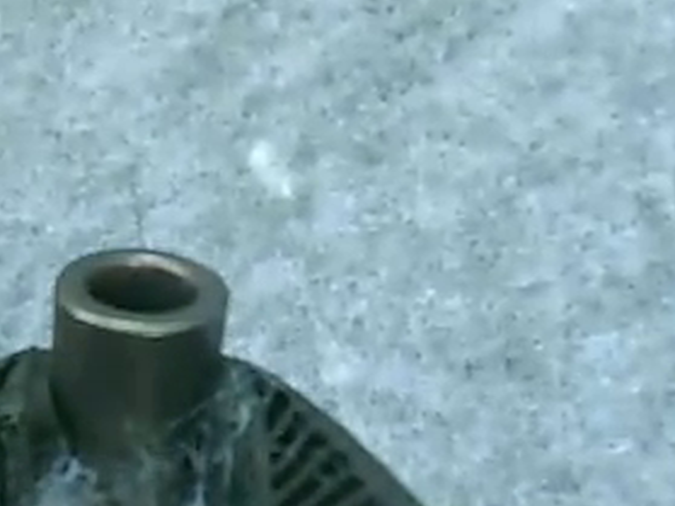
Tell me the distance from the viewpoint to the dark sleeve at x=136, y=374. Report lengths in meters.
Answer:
around 0.106 meters
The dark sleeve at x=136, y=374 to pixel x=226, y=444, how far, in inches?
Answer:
around 0.6 inches
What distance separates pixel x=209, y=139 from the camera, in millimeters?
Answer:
around 164 millimeters
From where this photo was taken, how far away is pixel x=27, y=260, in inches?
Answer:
around 6.6 inches
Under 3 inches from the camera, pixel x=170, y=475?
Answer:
no
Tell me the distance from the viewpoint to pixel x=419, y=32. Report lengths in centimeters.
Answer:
around 16.1 centimeters
